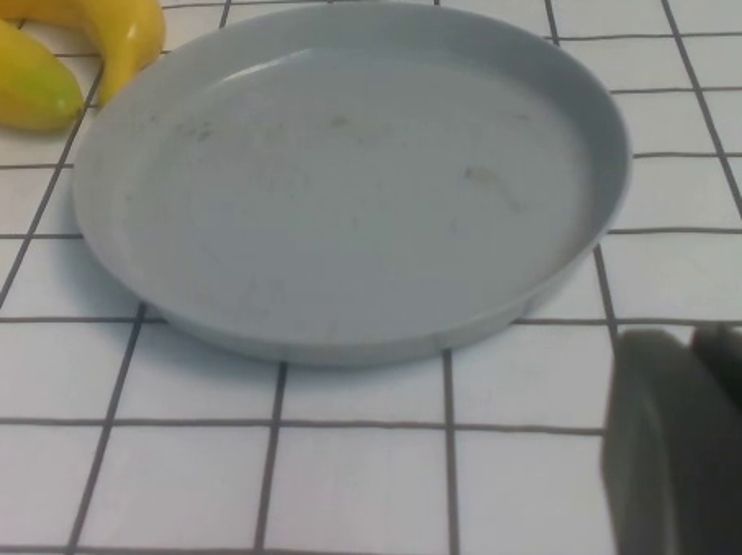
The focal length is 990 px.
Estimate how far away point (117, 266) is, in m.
0.321
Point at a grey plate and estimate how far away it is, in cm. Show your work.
Pixel: (346, 177)
Opposite edges: (74, 184), (628, 184)
Size in the image = 628 - 74 = 554 px
Actual size ~ 18.4 cm
Distance = focal length * actual size / size in the image = 990 * 18.4 / 554 = 32.9 cm
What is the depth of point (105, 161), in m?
0.360
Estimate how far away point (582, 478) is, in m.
0.259
